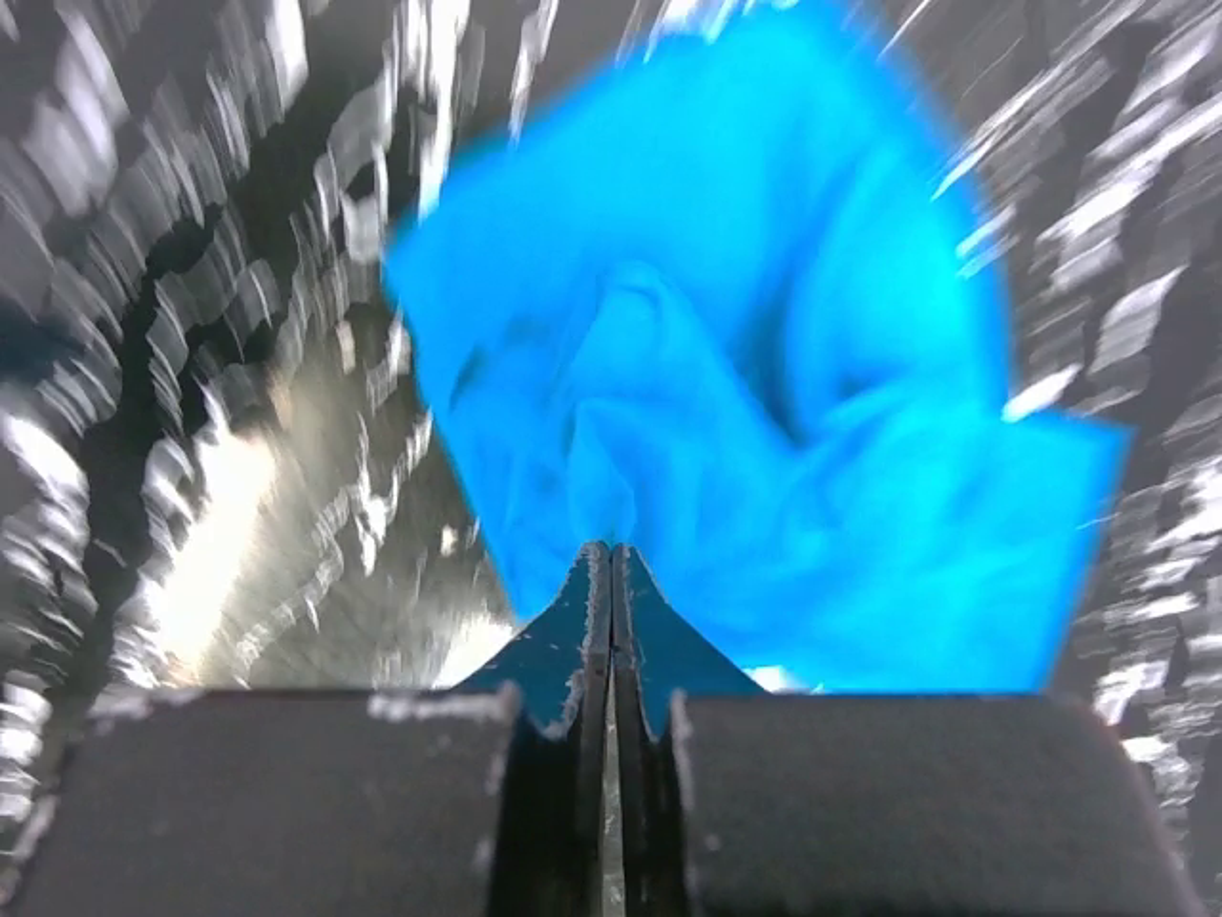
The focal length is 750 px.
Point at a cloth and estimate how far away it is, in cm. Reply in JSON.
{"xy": [715, 348], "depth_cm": 29.7}
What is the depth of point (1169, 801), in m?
0.391
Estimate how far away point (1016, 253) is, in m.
0.345
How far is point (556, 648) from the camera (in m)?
0.093
